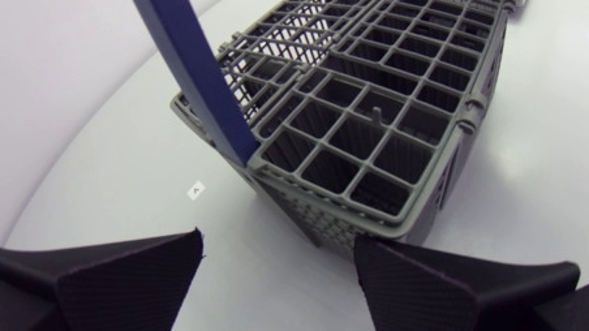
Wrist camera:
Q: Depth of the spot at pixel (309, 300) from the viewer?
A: I'd say 19.2cm.
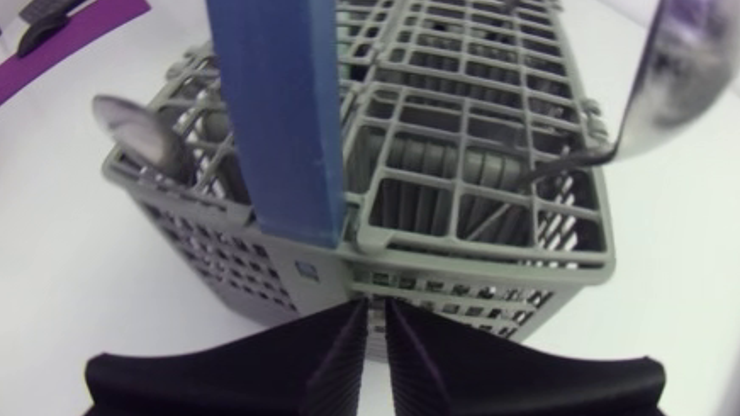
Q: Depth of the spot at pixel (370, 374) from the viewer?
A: I'd say 17.7cm.
